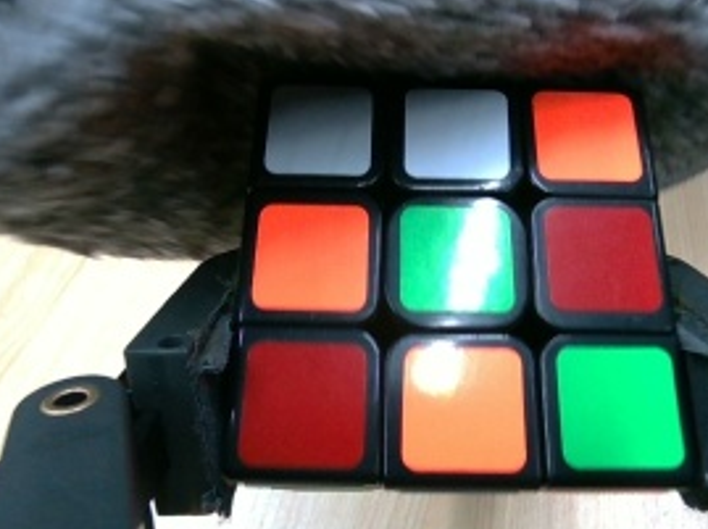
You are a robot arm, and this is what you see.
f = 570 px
### Check whether the width of the puzzle cube is under 90 millimetres.
1. Yes
2. No
1

### How far off is the puzzle cube from whoever took this picture?
1. 140 millimetres
2. 83 millimetres
2

